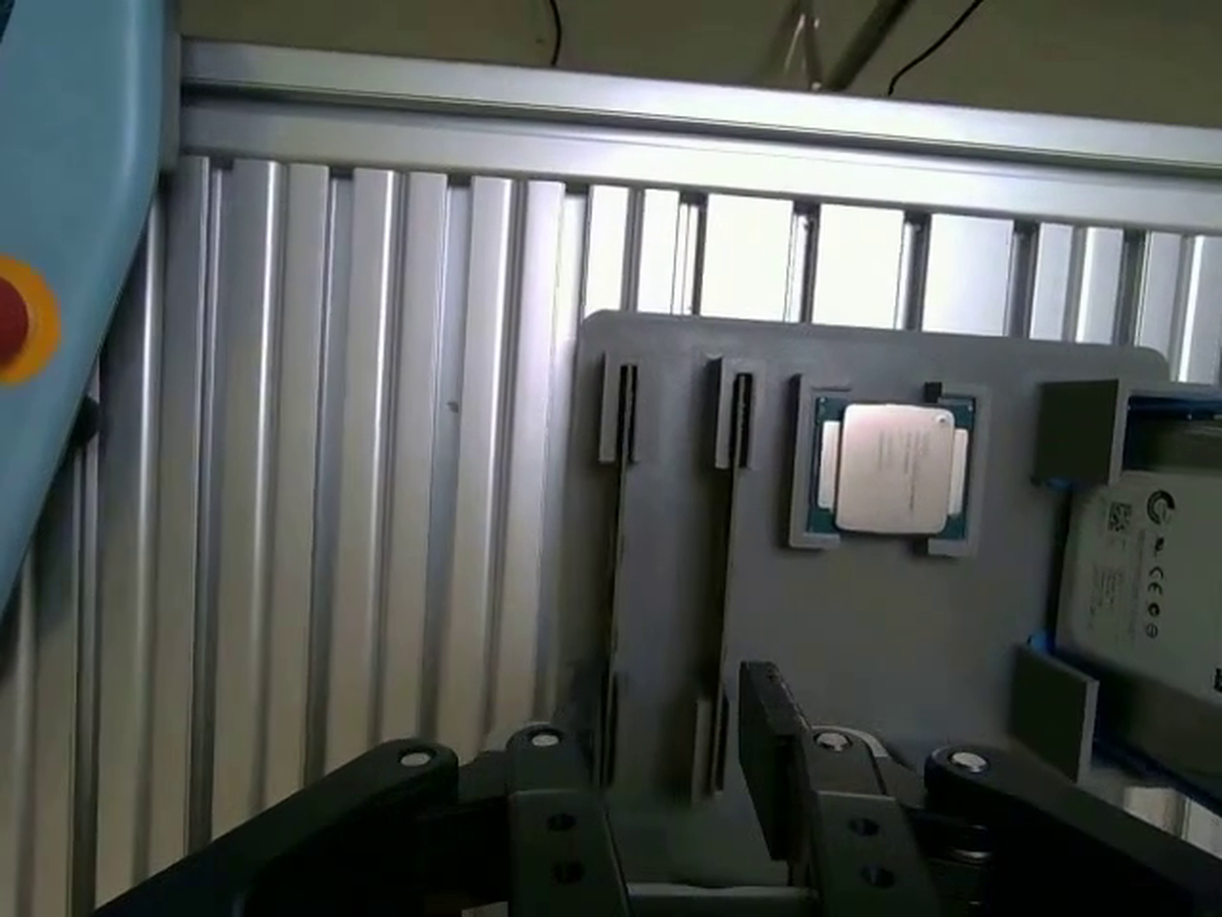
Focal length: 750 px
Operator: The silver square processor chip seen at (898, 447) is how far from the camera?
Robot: Maybe 24.5 centimeters.
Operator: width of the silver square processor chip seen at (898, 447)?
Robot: 3.8 centimeters
